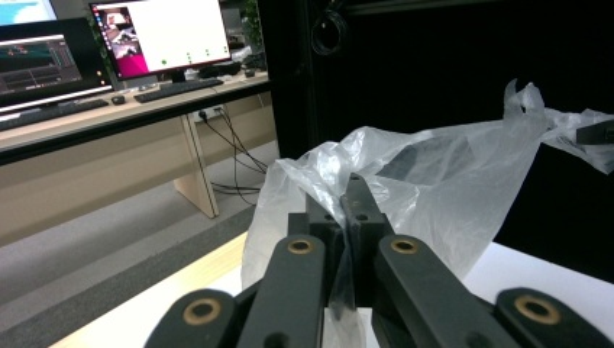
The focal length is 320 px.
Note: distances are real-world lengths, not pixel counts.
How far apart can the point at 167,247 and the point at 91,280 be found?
37.2 centimetres

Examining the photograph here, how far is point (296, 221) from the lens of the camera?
9.2 cm

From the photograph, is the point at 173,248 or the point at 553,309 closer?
the point at 553,309

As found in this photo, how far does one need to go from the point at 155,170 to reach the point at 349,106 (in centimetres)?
102.5

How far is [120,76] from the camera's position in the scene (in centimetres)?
166.2

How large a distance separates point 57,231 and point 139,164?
988 millimetres

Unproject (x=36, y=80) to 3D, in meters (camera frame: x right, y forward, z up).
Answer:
(-1.301, 1.503, 0.452)

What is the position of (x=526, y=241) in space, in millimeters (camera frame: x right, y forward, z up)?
(721, 1024, -220)

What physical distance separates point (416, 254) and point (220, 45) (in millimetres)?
1972

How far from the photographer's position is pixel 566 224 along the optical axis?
0.914m

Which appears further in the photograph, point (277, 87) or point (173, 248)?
point (173, 248)

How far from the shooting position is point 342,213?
9.2 cm

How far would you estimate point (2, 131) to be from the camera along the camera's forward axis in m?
1.240

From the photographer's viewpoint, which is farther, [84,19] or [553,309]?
[84,19]

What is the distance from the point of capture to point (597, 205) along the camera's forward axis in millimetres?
846

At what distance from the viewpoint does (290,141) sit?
1.648 m

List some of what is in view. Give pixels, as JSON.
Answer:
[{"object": "film", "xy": [404, 180]}]

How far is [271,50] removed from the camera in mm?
1375
